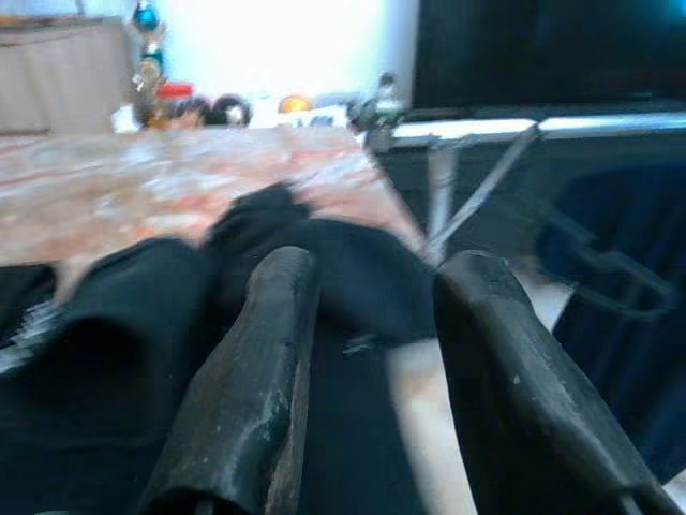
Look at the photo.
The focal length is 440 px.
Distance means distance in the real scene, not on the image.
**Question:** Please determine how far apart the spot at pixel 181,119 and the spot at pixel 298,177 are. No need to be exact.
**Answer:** Roughly 0.82 m.

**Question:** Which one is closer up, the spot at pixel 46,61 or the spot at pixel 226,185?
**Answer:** The spot at pixel 226,185, I think.

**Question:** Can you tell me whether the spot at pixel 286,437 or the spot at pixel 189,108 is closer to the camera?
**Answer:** The spot at pixel 286,437 is closer.

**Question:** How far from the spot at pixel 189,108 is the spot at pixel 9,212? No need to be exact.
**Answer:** Looks like 0.85 m.

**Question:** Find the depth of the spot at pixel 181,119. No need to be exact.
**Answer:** That's 1.21 m.

